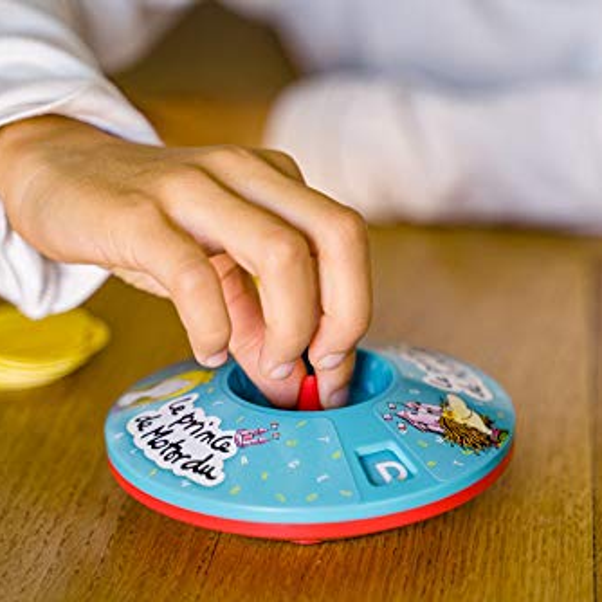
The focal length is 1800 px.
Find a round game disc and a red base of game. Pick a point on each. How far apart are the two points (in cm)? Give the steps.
Round game disc: pixel (310, 455), depth ≈ 57.1 cm
Red base of game: pixel (314, 527), depth ≈ 55.4 cm
Difference in the image plane ≈ 2.1 cm
Depth difference = 57.1 − 55.4 = 1.7 cm
Total distance = √(difference in the image plane² + depth difference²) = √(2.1² + 1.7²) = 2.7 cm
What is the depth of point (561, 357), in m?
0.727
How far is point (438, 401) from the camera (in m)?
0.612
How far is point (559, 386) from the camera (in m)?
0.698
